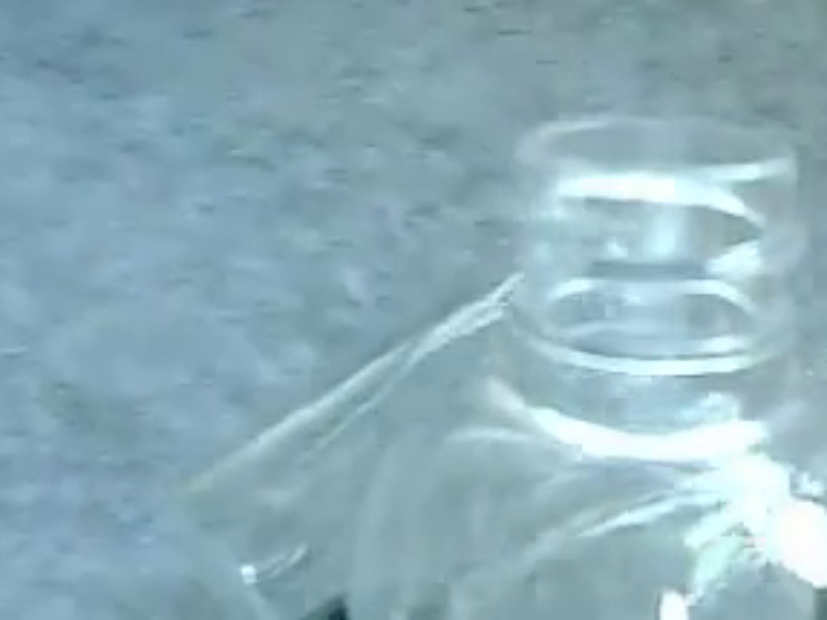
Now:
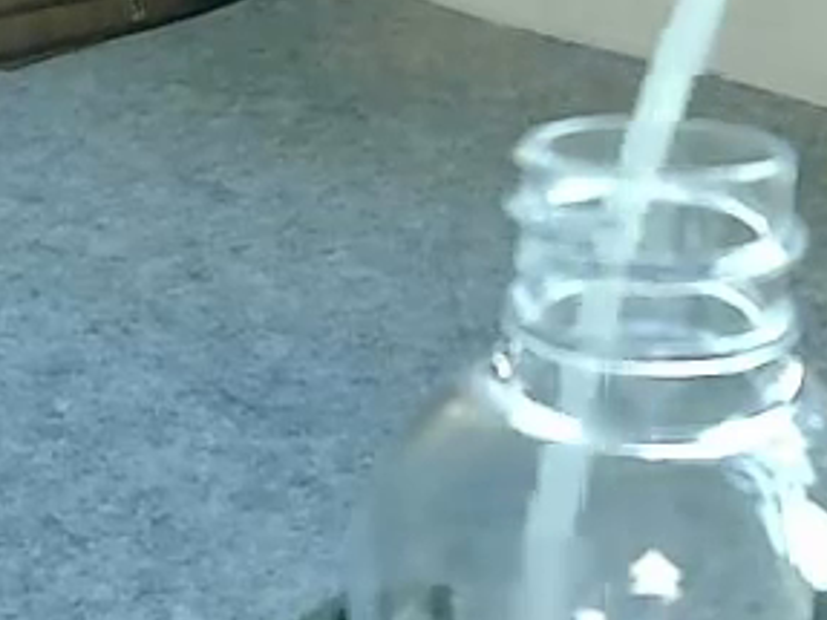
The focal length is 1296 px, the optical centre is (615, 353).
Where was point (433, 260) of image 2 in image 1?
out of view
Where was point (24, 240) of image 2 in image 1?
out of view
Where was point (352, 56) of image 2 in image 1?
out of view
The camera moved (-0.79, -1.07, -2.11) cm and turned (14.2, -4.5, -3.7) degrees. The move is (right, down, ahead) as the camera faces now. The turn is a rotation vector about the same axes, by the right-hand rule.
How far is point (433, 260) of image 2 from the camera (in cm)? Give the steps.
Match in image 1: out of view, so can't triangulate
Depth ≈ 46.2 cm
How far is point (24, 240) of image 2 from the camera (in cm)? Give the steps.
Match in image 1: out of view, so can't triangulate
Depth ≈ 49.4 cm
